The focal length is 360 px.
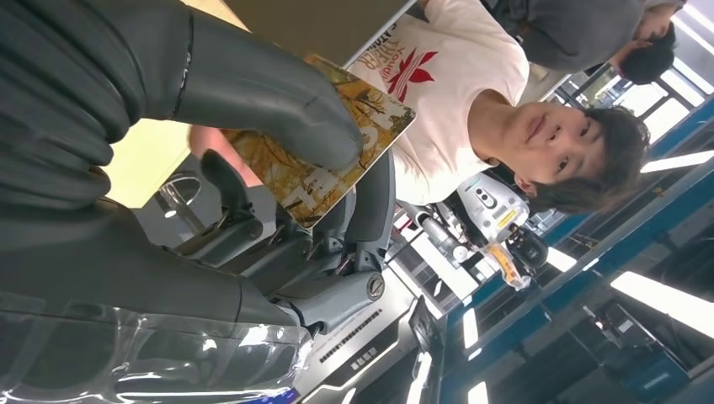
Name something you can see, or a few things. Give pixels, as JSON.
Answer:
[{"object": "person", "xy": [206, 140]}, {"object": "yellow-patterned ID card", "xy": [376, 121]}]

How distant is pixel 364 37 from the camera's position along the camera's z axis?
0.902 ft
